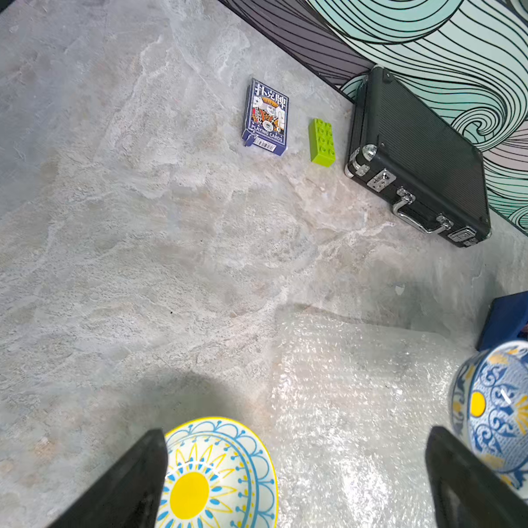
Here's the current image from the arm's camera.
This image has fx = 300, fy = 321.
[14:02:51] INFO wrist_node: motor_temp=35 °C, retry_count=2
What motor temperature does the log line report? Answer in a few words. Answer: 35 °C
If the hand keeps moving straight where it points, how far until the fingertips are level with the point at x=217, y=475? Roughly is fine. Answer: It's 0.09 m.
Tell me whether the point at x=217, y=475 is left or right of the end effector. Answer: My answer: left.
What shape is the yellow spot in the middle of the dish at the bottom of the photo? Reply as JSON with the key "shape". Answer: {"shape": "round"}
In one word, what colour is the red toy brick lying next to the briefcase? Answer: Green
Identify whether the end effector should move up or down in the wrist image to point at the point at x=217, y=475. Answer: Head down to aim at the point at x=217, y=475.
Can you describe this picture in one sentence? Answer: A gripper's dark fingers reach over a grey stone-patterned surface holding patterned dishes, a sheet of bubble wrap, a small card-style box, a toy brick and a small case, with a wavy-patterned backdrop in one corner.
